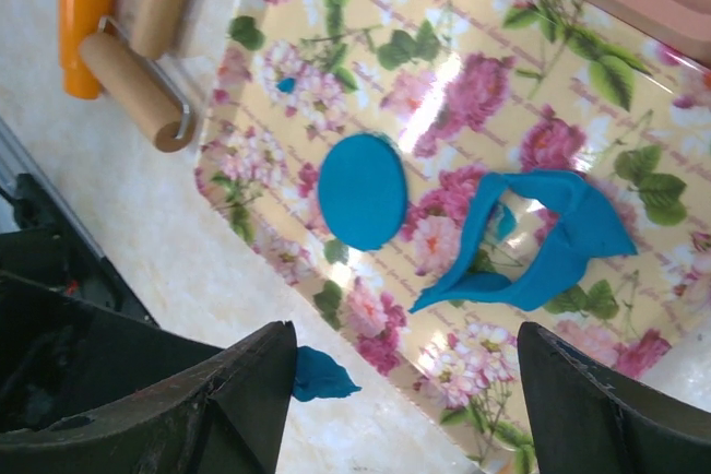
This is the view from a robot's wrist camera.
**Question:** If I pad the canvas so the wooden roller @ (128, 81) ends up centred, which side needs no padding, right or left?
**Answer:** right

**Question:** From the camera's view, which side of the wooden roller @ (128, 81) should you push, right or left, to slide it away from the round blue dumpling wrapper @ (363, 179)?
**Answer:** right

